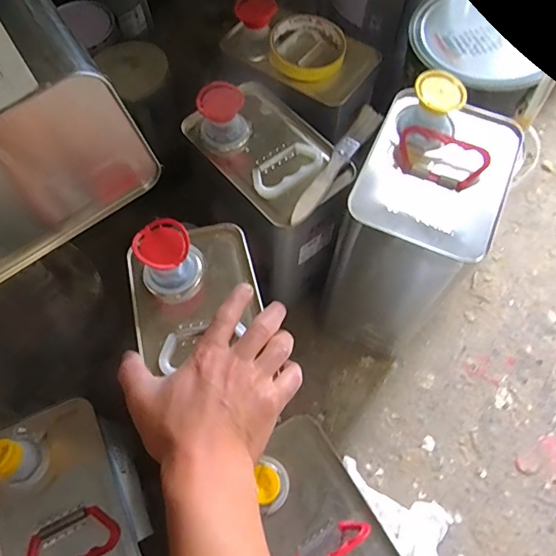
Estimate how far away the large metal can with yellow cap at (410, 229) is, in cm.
51.9
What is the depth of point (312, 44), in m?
0.51
